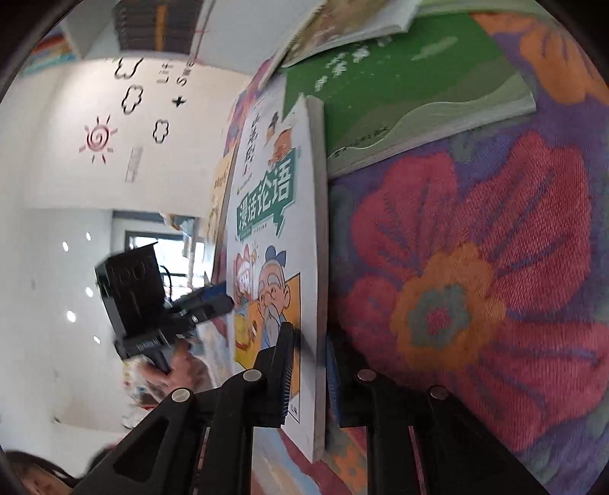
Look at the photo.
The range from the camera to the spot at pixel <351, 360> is 0.08 m.
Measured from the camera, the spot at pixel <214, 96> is 1.30 m away.
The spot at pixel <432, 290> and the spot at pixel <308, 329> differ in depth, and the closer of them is the spot at pixel <432, 290>.
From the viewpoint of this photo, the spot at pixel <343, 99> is 0.10 m away.
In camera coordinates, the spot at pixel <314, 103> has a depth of 0.12 m.
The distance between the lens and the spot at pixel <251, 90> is 0.32 m.
